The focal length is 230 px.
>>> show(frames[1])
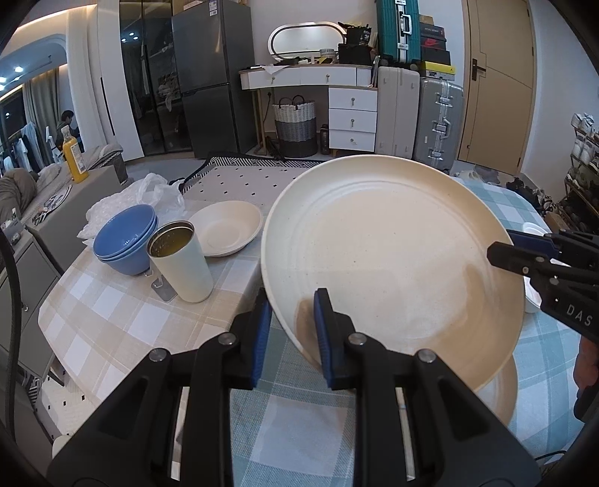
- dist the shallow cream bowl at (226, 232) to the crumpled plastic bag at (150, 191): 12.1 in
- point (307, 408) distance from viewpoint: 7.9 in
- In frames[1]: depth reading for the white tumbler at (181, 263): 14.0 in
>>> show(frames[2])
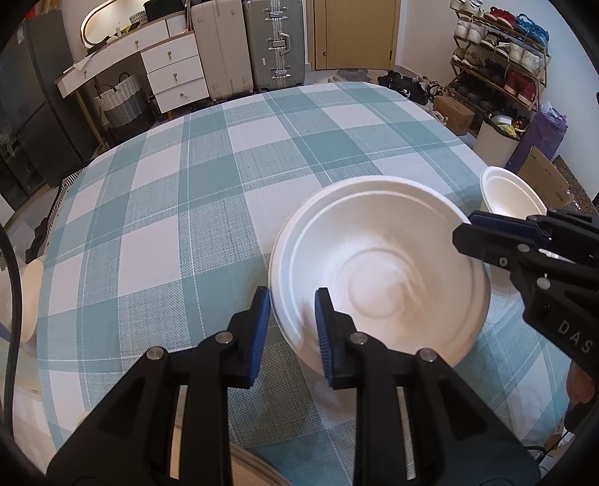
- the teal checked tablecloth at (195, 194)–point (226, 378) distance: 9.8 in
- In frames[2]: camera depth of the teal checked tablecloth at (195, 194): 10.5 in
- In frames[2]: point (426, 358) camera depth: 2.4 in
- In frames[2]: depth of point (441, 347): 4.6 in
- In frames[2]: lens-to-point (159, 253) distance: 8.7 in
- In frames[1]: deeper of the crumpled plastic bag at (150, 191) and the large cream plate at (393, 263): The crumpled plastic bag
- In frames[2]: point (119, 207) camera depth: 10.5 in
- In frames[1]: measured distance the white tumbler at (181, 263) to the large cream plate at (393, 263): 13.0 in
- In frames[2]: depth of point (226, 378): 2.5 in
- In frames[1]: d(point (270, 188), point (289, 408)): 62.1 in
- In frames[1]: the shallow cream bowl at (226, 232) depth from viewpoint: 23.5 in
